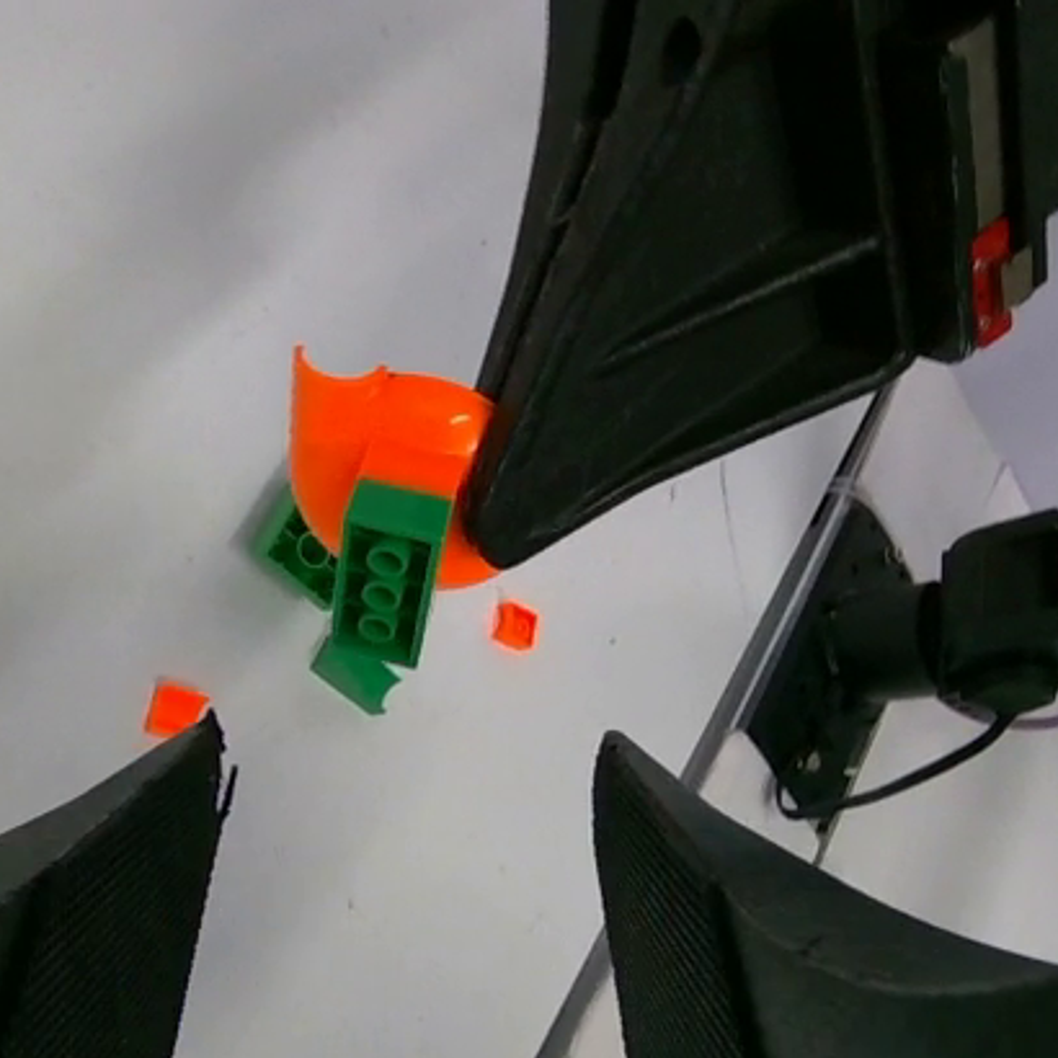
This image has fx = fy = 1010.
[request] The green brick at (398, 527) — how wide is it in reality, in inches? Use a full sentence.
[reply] From the image, the width of the green brick at (398, 527) is estimated at 0.6in.
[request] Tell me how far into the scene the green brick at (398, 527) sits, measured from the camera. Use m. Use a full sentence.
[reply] The distance from the camera to the green brick at (398, 527) is 0.154m.
